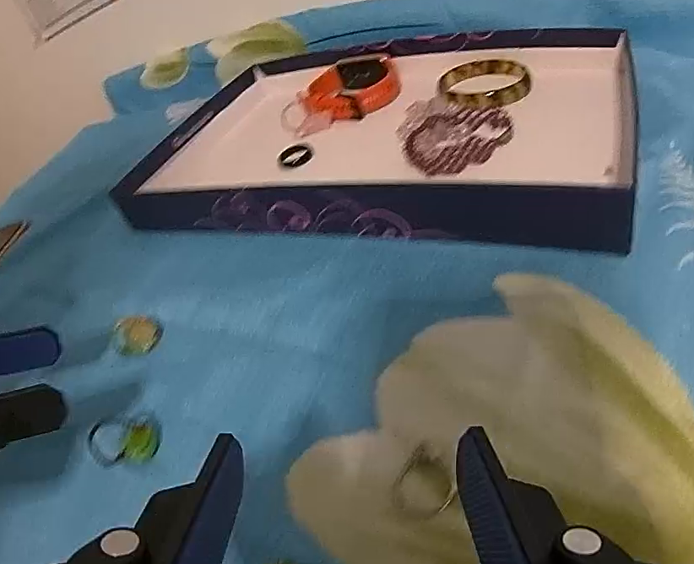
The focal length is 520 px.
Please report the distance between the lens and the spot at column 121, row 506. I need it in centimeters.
16.9

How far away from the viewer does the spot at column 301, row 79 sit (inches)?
15.7

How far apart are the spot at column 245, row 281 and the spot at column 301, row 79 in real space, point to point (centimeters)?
22.6

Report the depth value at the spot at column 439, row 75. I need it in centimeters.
33.7

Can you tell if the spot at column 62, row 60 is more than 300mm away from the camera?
Yes

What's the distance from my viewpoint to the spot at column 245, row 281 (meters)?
0.243

